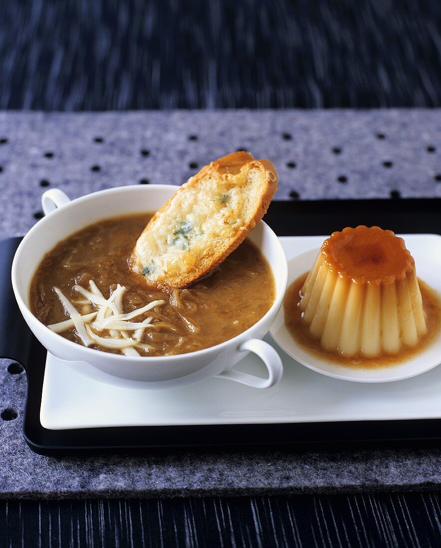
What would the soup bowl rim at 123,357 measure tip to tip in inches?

From one end to the other, the soup bowl rim at 123,357 is roughly 4.7 inches.

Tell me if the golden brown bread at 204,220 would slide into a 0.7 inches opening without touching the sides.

No.

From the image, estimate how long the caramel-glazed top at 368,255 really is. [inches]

Measured end to end, the caramel-glazed top at 368,255 is approximately 1.8 inches.

